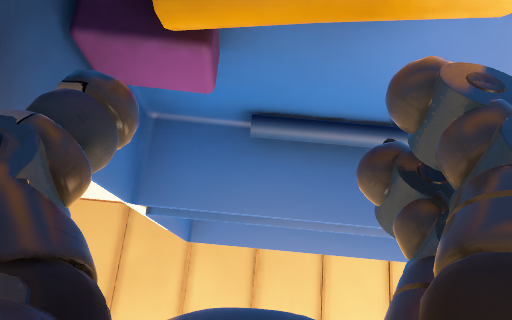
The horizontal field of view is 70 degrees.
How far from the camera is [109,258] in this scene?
112.5 cm

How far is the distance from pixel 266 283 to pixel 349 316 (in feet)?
0.884

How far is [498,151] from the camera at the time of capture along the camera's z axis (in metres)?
0.070

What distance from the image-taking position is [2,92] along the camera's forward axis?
112 mm

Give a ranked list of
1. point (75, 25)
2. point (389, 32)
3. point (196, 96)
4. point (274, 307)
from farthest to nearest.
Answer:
point (274, 307), point (196, 96), point (389, 32), point (75, 25)

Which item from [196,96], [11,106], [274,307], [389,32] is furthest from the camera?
[274,307]

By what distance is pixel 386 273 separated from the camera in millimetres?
1155

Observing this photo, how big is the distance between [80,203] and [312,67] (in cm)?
115.5

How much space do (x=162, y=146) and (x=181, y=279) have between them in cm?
94.5

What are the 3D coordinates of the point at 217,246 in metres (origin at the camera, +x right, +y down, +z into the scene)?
(-0.121, 0.272, 1.152)

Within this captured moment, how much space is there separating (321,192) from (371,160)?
5.79 inches

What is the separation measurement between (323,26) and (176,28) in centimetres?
6.7

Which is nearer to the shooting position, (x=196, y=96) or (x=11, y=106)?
(x=11, y=106)

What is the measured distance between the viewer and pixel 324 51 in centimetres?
18.1

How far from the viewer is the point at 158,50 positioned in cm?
14.4

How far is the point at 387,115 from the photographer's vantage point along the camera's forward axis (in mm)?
241

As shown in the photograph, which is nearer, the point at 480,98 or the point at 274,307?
the point at 480,98

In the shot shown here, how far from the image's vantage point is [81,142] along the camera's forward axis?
9.0 cm

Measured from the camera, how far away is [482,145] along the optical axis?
0.250ft

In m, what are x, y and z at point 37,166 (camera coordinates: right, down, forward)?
(-0.045, 0.001, 0.075)

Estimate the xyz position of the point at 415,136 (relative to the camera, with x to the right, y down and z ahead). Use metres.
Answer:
(0.043, -0.006, 0.098)

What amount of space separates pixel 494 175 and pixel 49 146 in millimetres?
90

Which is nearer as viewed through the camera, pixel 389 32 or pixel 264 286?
pixel 389 32
